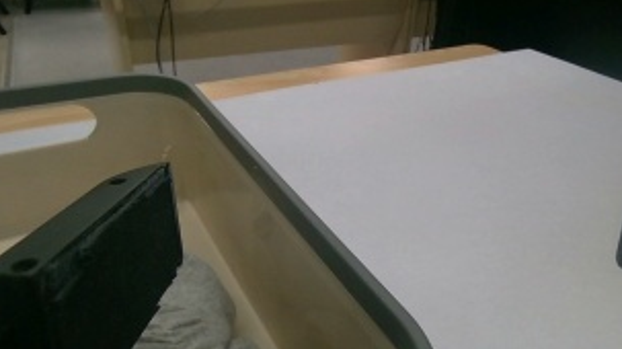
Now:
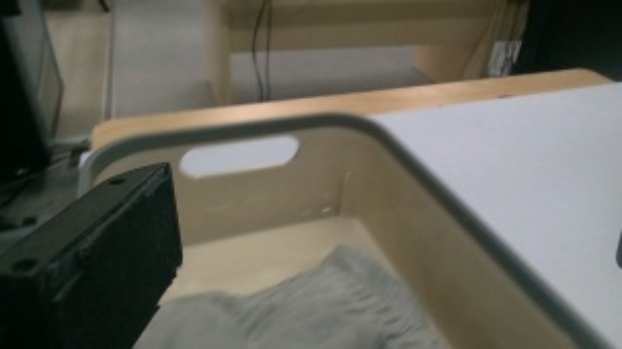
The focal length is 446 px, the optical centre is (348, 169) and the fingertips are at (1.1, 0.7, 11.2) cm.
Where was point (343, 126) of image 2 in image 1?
[150, 89]
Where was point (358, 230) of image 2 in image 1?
[191, 217]
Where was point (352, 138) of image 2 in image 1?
[161, 103]
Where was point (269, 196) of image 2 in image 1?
[69, 178]
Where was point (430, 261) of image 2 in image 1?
[255, 249]
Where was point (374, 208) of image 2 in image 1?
[199, 188]
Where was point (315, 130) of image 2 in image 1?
[113, 96]
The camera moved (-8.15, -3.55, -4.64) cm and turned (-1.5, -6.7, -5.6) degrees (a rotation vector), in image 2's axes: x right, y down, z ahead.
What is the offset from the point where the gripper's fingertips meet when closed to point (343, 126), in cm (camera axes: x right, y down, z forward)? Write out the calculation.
Same point in image 1: (150, 89)
Lens distortion: small
With the camera's turn undone = (150, 89) rotated by (1.5, 6.7, 5.6) degrees = (217, 65)
Disparity in x = 217 - 343 = -126 px
Pixels from centre = 217 - 348 = -131 px
Depth = (focal length × move right - pixels from centre × move ahead) / disparity = (446 × (-8.15) - (-131) × (-4.64)) / (-126) = (-3634.9 - 607.84) / (-126) = -4242.74 / (-126) = 33.7 cm
Right of the camera = (x - centre x) × depth / focal length = (343 - 348) × 33.7 / 446 = -0.4 cm
Down from the camera = (y - centre y) × depth / focal length = (126 - 169) × 33.7 / 446 = -3.2 cm
Offset = (right, down, depth) - fingertips = (-0.4, -3.2, 33.7) - (1.1, 0.7, 11.2) = (-1.5, -3.9, 22.5) cm
Between the fingers? no
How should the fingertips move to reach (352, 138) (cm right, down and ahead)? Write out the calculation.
Same point in image 1: (161, 103)
Lens distortion: small
With the camera's turn undone = (161, 103) rotated by (1.5, 6.7, 5.6) degrees = (226, 79)
Disparity in x = 226 - 352 = -126 px
Pixels from centre = 226 - 348 = -122 px
Depth = (focal length × move right - pixels from centre × move ahead) / disparity = (446 × (-8.15) - (-122) × (-4.64)) / (-126) = (-3634.9 - 566.08) / (-126) = -4200.98 / (-126) = 33.3 cm
Right of the camera = (x - centre x) × depth / focal length = (352 - 348) × 33.3 / 446 = 0.3 cm
Down from the camera = (y - centre y) × depth / focal length = (138 - 169) × 33.3 / 446 = -2.3 cm
Offset = (right, down, depth) - fingertips = (0.3, -2.3, 33.3) - (1.1, 0.7, 11.2) = (-0.8, -3.0, 22.1) cm
Between the fingers? no
